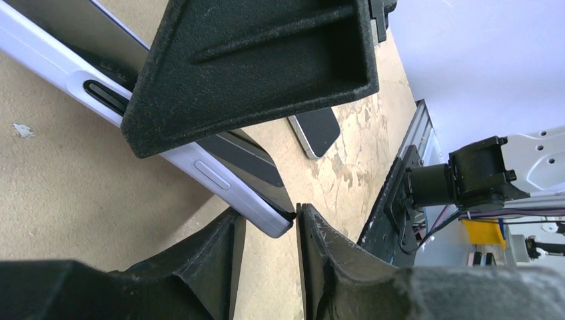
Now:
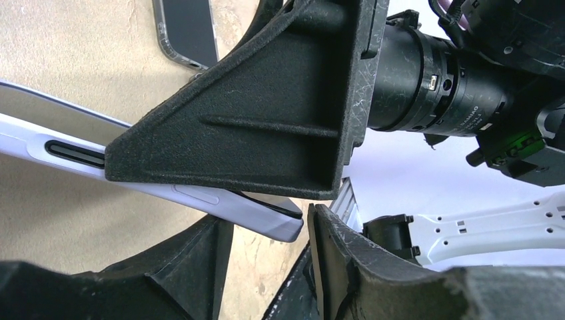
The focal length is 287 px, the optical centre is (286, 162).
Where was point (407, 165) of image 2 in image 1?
[500, 75]
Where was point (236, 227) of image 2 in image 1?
[313, 177]
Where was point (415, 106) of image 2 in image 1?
out of view
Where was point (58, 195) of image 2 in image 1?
[137, 177]
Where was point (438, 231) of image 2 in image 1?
[552, 157]
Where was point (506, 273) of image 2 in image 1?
on the gripper
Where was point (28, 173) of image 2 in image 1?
[105, 160]
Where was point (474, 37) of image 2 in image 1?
out of view
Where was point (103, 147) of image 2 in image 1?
moved
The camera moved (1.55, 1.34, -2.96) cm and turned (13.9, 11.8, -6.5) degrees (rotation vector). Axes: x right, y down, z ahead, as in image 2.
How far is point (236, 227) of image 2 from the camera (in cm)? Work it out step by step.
Match in image 1: (313, 177)
Lens distortion: small
Corrected for the turn = (313, 177) rotated by (-13.9, -11.8, 6.5) degrees = (247, 249)
Parallax in y = 249 - 227 = 22 px
Pixels from centre = 249 - 162 = 87 px
Depth = (focal length · move down - pixels from centre · move ahead) / parallax = (287 · 1.34 - 87 · (-2.96)) / 22 = (384.58 - (-257.52)) / 22 = 642.1 / 22 = 29.2 cm
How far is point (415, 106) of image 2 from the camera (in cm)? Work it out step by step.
Match in image 1: out of view, so can't triangulate
Depth ≈ 14.8 cm
